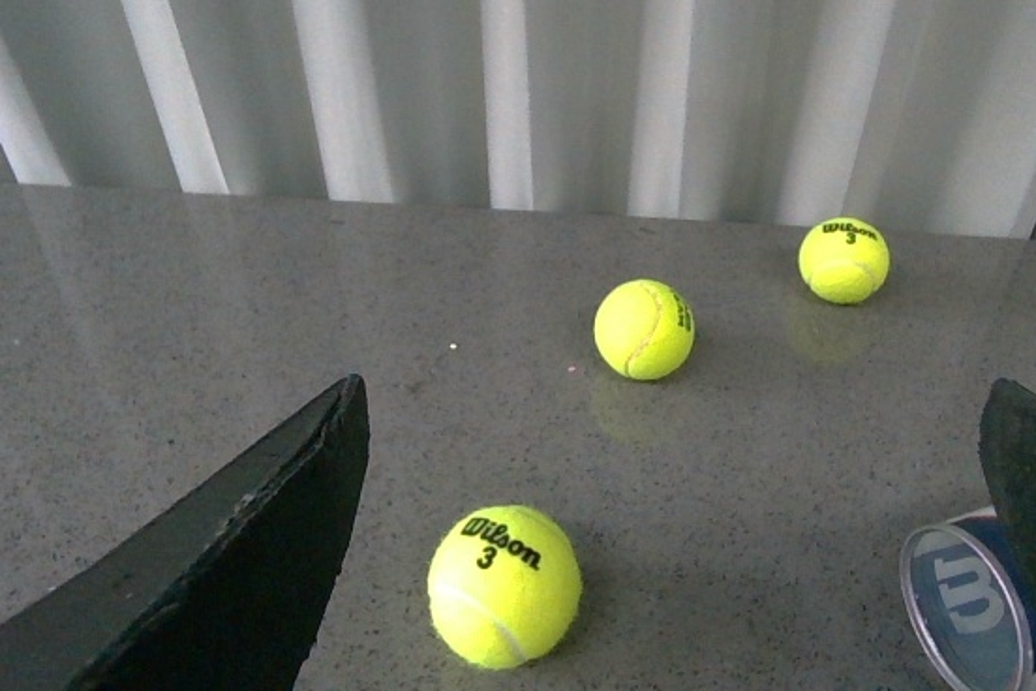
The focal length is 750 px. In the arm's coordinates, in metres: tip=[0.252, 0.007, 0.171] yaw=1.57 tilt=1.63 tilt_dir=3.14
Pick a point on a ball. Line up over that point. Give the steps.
Ball: at (507, 586)
Where the gripper would land: below the image
Gap right in the image ≈ -0.041 m
Gap up in the image ≈ 0.133 m
Image right, in the arm's axes = (cos(yaw), sin(yaw)) = (cos(1.57), sin(1.57)) = (0.001, 1.000)
Image up, in the arm's axes = (-sin(yaw), cos(yaw)) = (-1.000, 0.001)
Move = gap right × image right + gap up × image up = -0.041 × (0.001, 1.000) + 0.133 × (-1.000, 0.001) = (-0.133, -0.041) m
New position = tip + move = (0.252, 0.007) + (-0.133, -0.041) = (0.119, -0.034) m
Length of the move = √((-0.133)² + (-0.041)²) = 0.139 m
Lined up to begin with (within 0.02 m)? 0.139 ≥ 0.02, so no
